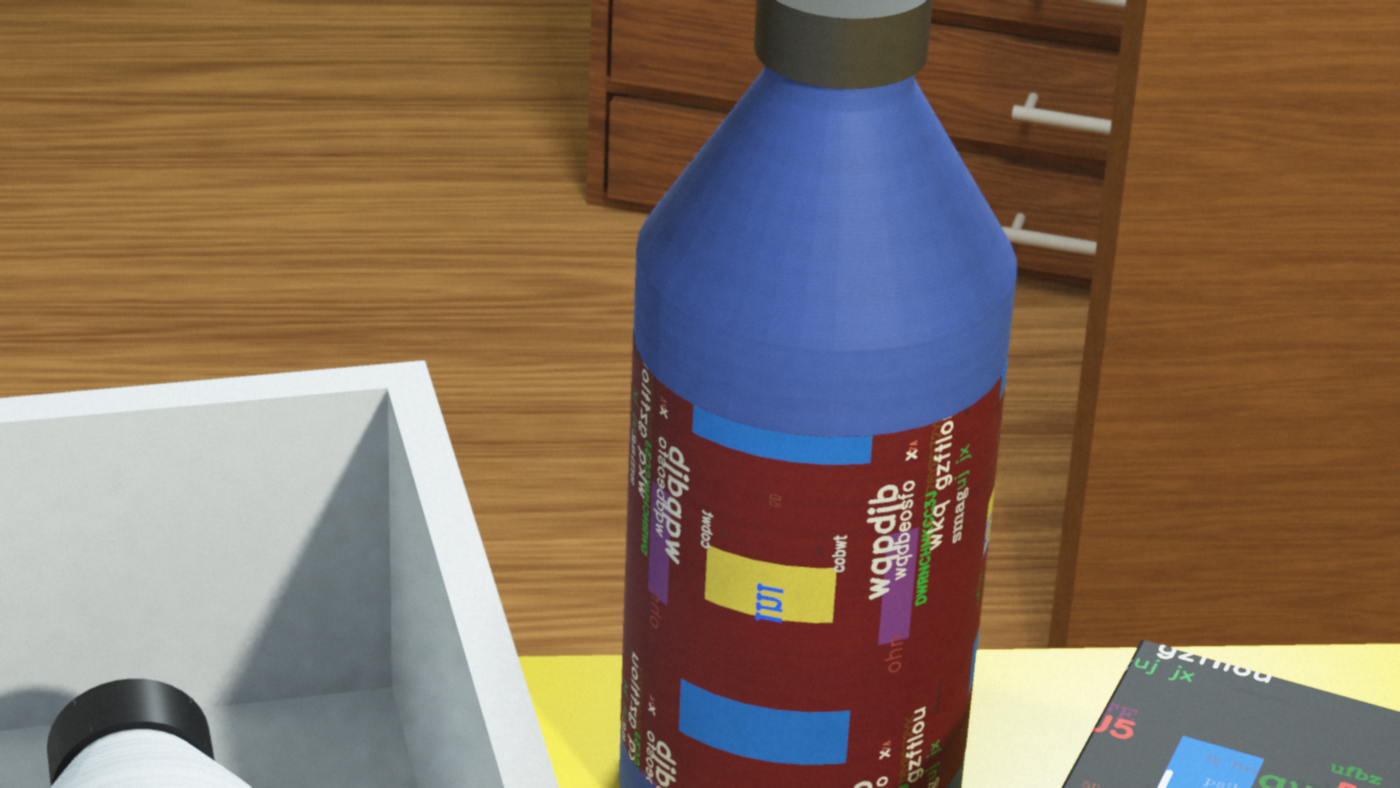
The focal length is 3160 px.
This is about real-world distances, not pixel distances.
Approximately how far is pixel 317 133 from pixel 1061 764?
2127 mm

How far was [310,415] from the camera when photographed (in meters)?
0.606

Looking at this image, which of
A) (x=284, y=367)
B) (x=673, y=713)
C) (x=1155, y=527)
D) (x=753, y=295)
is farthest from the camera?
(x=284, y=367)

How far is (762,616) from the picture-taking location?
0.566 meters

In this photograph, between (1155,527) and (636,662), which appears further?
(1155,527)

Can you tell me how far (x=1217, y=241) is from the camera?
1.822 meters

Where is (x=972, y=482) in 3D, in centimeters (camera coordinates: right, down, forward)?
(4.9, 1.6, 56.6)

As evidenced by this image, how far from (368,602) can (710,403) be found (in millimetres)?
115

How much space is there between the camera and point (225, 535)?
0.615 metres

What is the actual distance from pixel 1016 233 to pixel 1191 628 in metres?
0.571

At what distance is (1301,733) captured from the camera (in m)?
0.539

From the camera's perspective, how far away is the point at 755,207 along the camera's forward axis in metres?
0.538

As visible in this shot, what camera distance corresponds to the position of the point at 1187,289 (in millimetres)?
1838

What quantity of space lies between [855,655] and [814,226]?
0.275 feet

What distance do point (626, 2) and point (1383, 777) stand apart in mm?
2010

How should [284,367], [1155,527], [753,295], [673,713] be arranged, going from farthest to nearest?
[284,367] → [1155,527] → [673,713] → [753,295]

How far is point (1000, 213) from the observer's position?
8.207 ft

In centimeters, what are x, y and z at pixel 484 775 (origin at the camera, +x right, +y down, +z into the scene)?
(-3.6, 6.4, 52.6)

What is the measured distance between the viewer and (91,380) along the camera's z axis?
2.351 m

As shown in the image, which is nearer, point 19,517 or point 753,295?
point 753,295

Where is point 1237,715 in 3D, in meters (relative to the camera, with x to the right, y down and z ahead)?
(0.092, 0.055, 0.542)

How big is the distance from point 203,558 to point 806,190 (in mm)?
156

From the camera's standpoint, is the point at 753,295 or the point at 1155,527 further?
the point at 1155,527
